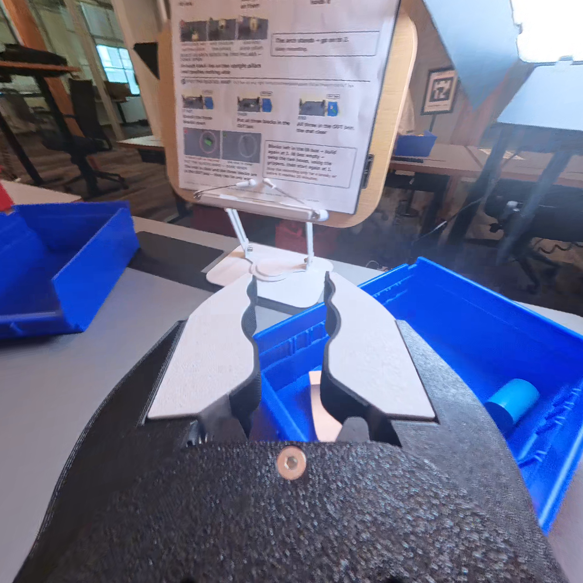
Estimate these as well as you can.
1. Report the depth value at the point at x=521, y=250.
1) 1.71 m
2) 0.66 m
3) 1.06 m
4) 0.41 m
1
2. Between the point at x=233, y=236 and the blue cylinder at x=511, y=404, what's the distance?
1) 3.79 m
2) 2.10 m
2
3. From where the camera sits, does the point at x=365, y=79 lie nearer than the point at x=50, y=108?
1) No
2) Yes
2
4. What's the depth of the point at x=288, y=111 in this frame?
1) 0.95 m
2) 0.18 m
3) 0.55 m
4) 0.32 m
4
